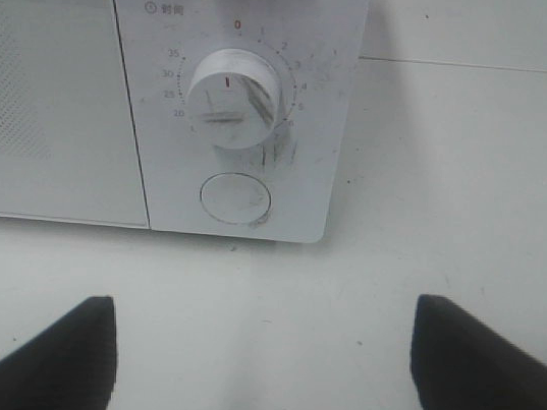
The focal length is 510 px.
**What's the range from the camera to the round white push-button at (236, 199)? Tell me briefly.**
Roughly 25.5 cm.

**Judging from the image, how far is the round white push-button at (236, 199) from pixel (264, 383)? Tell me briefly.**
About 8.8 cm.

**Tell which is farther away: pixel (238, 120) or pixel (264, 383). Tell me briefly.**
That would be pixel (264, 383).

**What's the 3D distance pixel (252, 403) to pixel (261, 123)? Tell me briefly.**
About 12.3 cm apart.

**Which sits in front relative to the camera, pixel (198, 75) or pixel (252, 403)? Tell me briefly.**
Pixel (198, 75) is nearer.

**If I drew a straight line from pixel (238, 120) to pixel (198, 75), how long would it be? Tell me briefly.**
Straight line: 2.3 cm.

